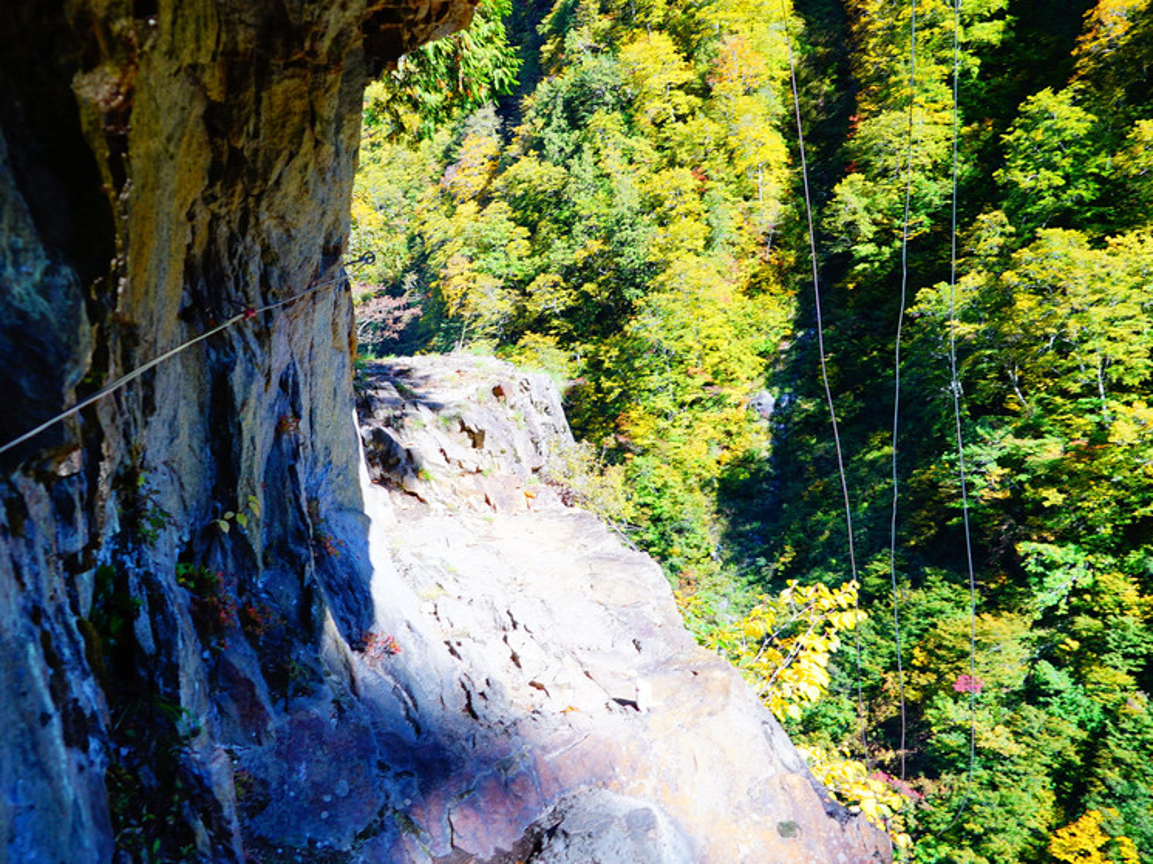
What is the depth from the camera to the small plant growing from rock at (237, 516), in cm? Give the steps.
Edges: (221, 530), (260, 504)
True size across the view ≈ 30.4 cm
Size in pixels = √((260 - 221)² + (530 - 504)²) = 47 px
Focal length ≈ 710 px
Distance = focal length · true size / size in pixels = 710 · 30.4 / 47 = 459.2 cm
